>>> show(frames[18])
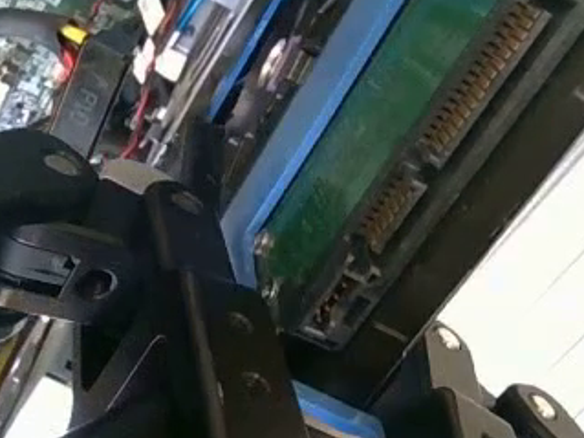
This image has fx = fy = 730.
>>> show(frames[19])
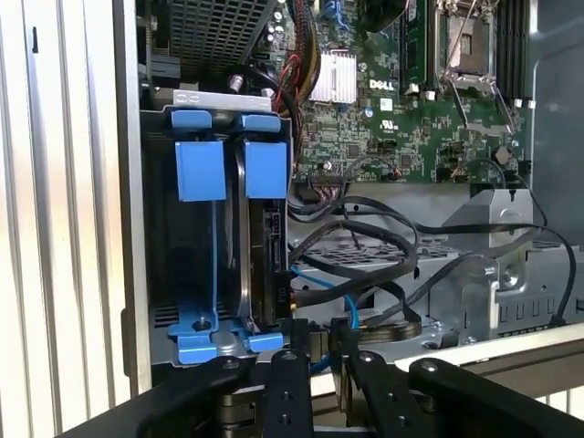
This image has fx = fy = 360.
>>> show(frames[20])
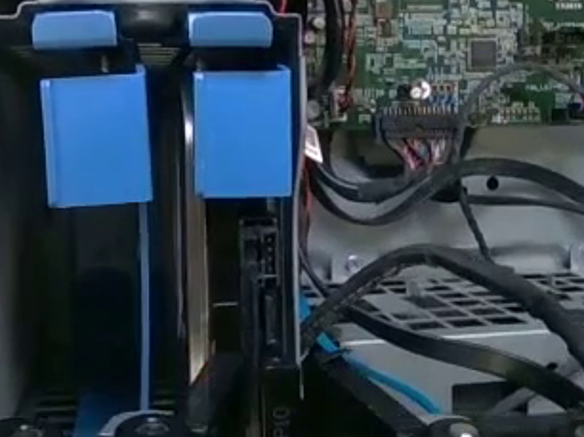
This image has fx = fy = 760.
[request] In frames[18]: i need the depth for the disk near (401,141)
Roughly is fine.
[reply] 11 cm from the camera.
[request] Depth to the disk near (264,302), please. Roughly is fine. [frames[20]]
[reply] That's 16 cm.
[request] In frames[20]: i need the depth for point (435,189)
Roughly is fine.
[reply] Around 31 cm.
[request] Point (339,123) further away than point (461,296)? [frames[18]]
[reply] No.
